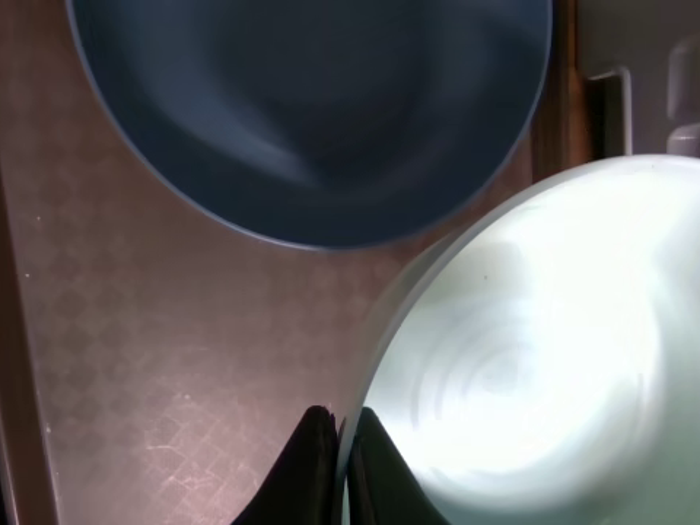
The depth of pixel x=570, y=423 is 5.2 in.
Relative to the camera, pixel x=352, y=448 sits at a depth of 3.0 in.
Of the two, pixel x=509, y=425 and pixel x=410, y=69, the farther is pixel x=410, y=69.
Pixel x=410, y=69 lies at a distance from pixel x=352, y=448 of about 8.7 in.
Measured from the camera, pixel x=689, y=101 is 9.0 in away.
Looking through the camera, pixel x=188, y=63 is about 8.6 in away.
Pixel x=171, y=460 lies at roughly 9.5 in from the camera.
